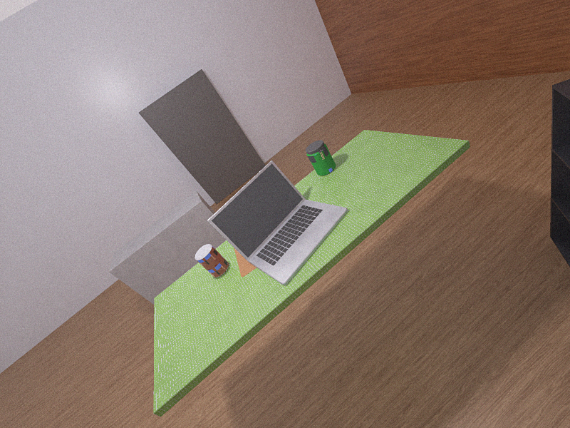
Give the depth of pixel <268, 272> relative to the camera. Round it.
Answer:
About 0.86 m.
Give me the depth of the laptop near <275, 224>. Round it.
Answer:
About 1.01 m from the camera.
Farther one, the jar near <320, 158> or pixel <262, 322>?
Answer:
I'd go with the jar near <320, 158>.
Need the camera-distance difference: pixel <306, 183> minus pixel <209, 265>. Round it.
Answer:
0.22 m, approximately.
